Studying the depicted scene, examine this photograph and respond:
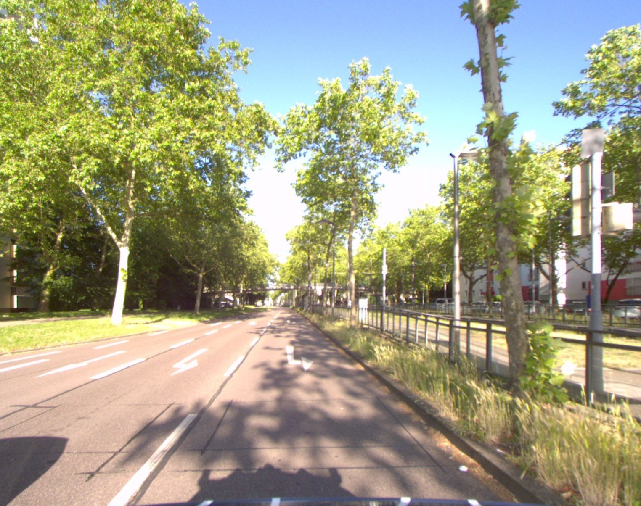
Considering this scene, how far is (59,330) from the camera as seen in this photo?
16.7 m

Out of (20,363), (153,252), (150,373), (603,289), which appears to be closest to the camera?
(603,289)

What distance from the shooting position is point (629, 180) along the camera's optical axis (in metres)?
25.3

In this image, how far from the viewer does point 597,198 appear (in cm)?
612

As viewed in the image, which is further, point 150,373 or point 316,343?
point 316,343

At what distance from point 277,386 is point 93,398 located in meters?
3.55

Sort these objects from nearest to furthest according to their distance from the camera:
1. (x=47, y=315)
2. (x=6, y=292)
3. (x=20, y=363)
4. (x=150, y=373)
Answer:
(x=150, y=373)
(x=20, y=363)
(x=47, y=315)
(x=6, y=292)

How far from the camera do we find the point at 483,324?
24254 millimetres

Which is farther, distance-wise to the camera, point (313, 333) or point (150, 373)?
point (313, 333)

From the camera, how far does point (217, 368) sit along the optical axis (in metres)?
9.67

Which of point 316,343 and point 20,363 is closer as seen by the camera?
point 20,363

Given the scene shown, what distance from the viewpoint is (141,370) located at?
933cm

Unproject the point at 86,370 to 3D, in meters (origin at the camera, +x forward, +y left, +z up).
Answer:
(9.33, 6.38, -3.13)

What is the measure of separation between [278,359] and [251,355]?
4.95ft

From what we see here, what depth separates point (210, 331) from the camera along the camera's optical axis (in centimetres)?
2214

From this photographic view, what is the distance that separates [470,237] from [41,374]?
3252 cm

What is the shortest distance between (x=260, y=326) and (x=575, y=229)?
21.9 meters

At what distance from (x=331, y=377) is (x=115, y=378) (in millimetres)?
5137

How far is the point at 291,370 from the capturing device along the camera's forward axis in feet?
29.9

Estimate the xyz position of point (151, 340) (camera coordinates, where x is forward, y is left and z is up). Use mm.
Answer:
(17055, 8181, -4117)

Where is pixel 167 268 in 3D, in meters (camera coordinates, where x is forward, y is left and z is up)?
(52.11, 22.12, -2.17)

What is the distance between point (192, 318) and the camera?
1290 inches

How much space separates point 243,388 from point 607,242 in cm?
636
